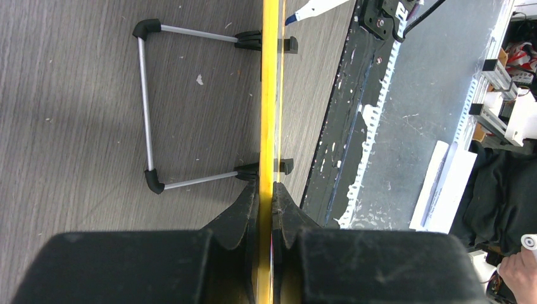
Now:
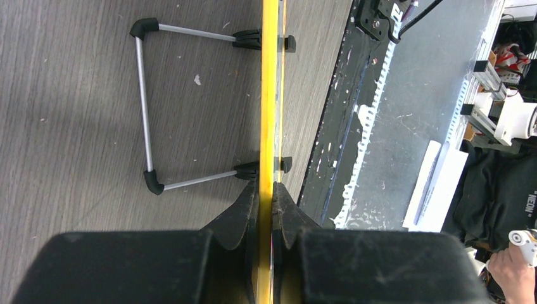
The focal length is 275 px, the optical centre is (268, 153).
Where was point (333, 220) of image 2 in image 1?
[337, 220]
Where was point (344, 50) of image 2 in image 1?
[347, 50]
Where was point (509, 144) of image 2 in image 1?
[521, 145]
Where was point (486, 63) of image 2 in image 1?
[495, 62]
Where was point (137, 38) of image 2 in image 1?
[139, 39]
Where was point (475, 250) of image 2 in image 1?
[485, 253]
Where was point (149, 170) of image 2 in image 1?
[150, 169]
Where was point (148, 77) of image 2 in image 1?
[151, 77]
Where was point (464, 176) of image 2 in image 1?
[474, 177]
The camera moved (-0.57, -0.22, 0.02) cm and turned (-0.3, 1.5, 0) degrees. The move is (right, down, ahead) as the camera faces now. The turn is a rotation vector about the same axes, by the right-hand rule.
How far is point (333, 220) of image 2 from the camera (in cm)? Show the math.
Same point in image 1: (337, 220)
Lens distortion: small
With the camera's turn undone = (337, 220) rotated by (0.3, -1.5, 0) degrees = (329, 218)
Disparity in x = 329 - 333 = -4 px, too small to triangulate
Depth: about 46.4 cm
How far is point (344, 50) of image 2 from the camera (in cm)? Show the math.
Same point in image 1: (347, 50)
Lens distortion: small
With the camera's turn undone = (347, 50) rotated by (0.3, -1.5, 0) degrees = (339, 49)
Disparity in x = 339 - 344 = -5 px, too small to triangulate
Depth: about 39.5 cm
